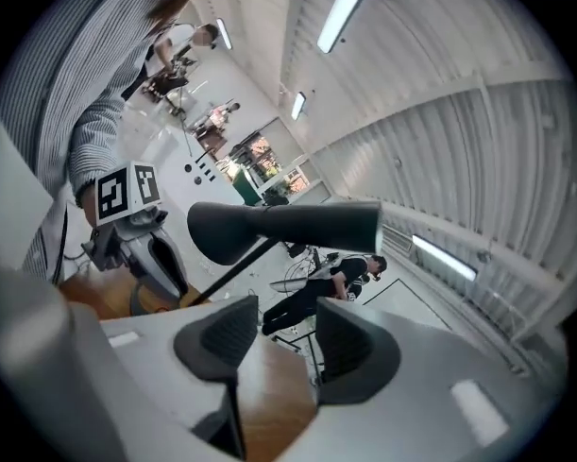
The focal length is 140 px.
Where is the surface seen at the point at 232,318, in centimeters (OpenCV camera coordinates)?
(-3.0, 4.8, 6.8)

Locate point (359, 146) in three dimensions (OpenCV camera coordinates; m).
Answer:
(1.425, -1.676, 2.435)

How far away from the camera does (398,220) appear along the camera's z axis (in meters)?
2.83

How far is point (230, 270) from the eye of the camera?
0.17 meters

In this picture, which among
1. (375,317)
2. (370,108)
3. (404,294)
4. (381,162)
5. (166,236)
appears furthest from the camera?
(381,162)

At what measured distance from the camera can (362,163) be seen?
2749 mm

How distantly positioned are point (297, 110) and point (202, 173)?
8.873 feet

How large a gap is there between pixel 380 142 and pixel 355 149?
0.79 meters

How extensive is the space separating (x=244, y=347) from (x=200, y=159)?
79.42 inches

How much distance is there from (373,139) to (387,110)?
823mm

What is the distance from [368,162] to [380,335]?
328.7cm

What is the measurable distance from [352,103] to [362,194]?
2.41 metres

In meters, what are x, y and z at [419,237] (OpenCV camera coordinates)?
(2.173, 0.126, 1.882)

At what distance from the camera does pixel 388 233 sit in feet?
10.75

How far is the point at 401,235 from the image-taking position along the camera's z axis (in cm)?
281.5

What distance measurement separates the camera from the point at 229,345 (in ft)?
0.21

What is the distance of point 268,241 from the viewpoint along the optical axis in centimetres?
16.4

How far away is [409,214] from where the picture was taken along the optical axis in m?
2.18

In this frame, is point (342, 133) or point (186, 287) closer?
point (186, 287)

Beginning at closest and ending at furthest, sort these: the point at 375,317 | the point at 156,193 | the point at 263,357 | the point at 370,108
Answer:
the point at 375,317, the point at 156,193, the point at 263,357, the point at 370,108

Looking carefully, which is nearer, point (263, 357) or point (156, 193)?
point (156, 193)

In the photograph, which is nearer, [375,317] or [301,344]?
[375,317]

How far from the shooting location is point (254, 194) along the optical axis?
179.20 inches
